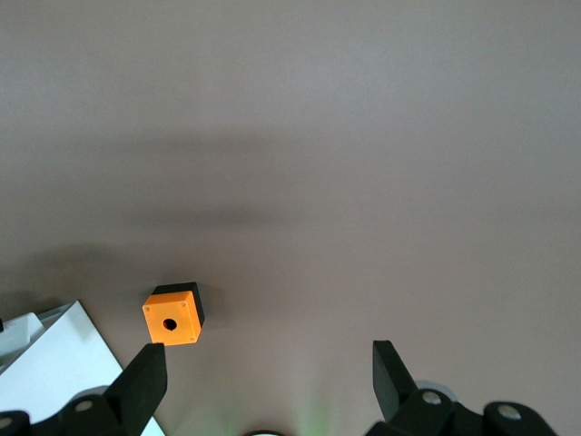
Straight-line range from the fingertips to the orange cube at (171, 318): 43.8 centimetres.
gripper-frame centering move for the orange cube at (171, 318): Left by 17.7 centimetres / down by 14.0 centimetres.
